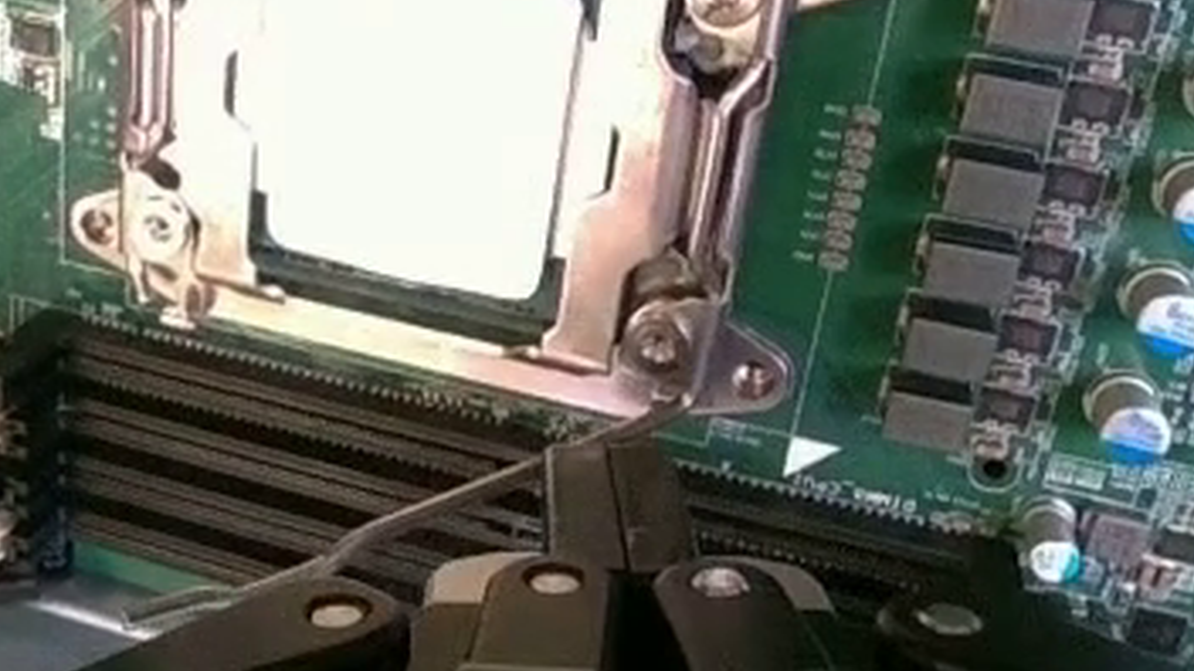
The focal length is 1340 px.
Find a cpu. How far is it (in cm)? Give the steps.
Pixel: (418, 116)
Endpoints: (242, 80), (565, 141)
Apparent size = sqrt((565 - 242)^2 + (141 - 80)^2) = 329 px
Real size: about 4.3 cm
Distance = focal length * real size / apparent size = 1340 * 4.3 / 329 = 17.5 cm
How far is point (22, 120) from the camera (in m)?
0.193
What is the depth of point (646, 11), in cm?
15.6
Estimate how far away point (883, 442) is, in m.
0.176
